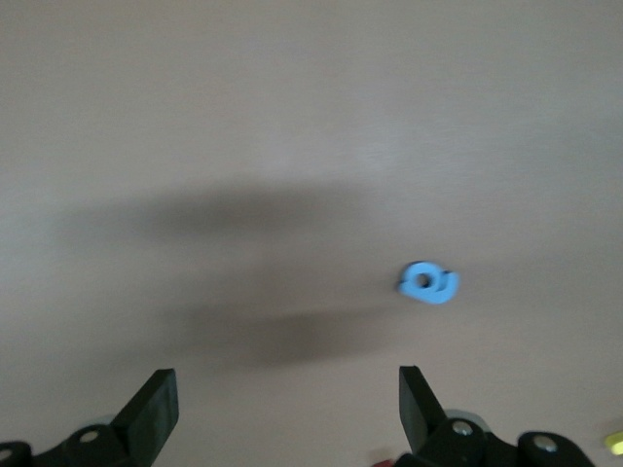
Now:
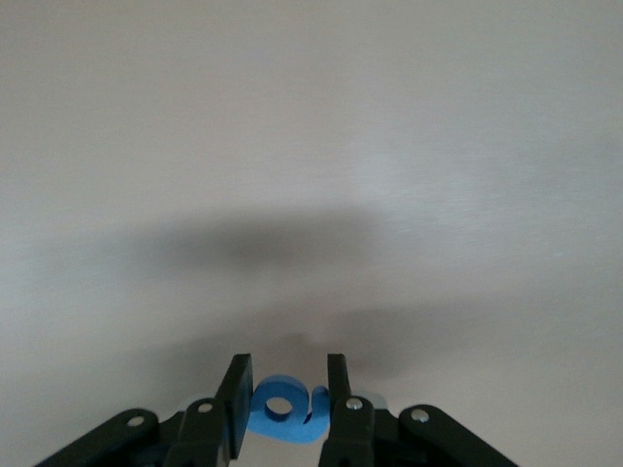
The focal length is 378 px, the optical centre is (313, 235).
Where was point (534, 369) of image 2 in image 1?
[530, 257]
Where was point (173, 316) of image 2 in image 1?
[246, 203]
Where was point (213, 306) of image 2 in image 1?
[279, 197]
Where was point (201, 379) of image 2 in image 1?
[266, 256]
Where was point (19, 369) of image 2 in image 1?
[116, 242]
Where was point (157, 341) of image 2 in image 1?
[231, 223]
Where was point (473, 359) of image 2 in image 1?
[484, 247]
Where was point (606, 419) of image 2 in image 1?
[579, 297]
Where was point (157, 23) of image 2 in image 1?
out of view
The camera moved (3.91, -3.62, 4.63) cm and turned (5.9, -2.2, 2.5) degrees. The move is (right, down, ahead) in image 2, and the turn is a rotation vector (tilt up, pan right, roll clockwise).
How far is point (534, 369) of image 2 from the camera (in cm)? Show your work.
Match in image 1: (530, 257)
Lens distortion: small
Without the rotation = (530, 257) rotated by (-5.9, 2.2, -2.5) degrees = (554, 287)
Disparity in y = 287 − 369 = -82 px
Pixels from centre = 287 − 235 = 52 px
Depth = (focal length × move down − pixels from centre × move ahead) / disparity = (378 × (-3.62) − 52 × 4.63) / (-82) = (-1368.36 − 240.76) / (-82) = -1609.12 / (-82) = 19.6 cm
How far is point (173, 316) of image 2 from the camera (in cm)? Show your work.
Match in image 1: (246, 203)
Lens distortion: small
Without the rotation = (246, 203) rotated by (-5.9, 2.2, -2.5) degrees = (261, 245)
Disparity in x = 261 − 173 = 88 px
Pixels from centre = 261 − 313 = -52 px
Depth = (focal length × move right − pixels from centre × move ahead) / disparity = (378 × 3.91 − (-52) × 4.63) / 88 = (1477.98 − (-240.76)) / 88 = 1718.74 / 88 = 19.5 cm
